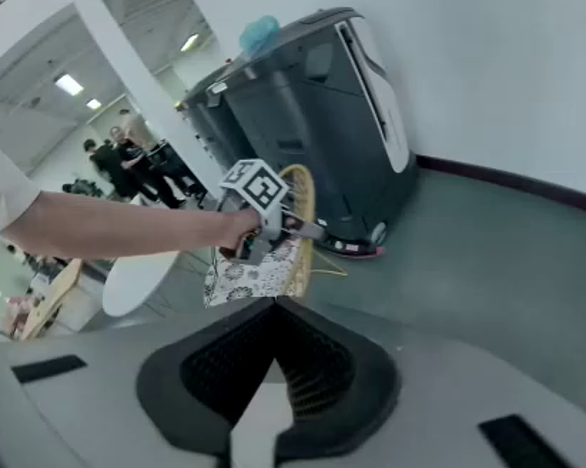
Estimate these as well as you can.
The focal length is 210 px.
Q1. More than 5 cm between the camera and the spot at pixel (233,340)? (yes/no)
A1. Yes

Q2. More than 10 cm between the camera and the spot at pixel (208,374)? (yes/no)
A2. No

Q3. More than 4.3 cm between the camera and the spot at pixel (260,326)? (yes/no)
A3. Yes

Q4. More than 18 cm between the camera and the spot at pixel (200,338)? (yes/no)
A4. No

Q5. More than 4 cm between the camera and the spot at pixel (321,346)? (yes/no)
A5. Yes

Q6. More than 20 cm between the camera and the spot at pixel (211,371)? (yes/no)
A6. No

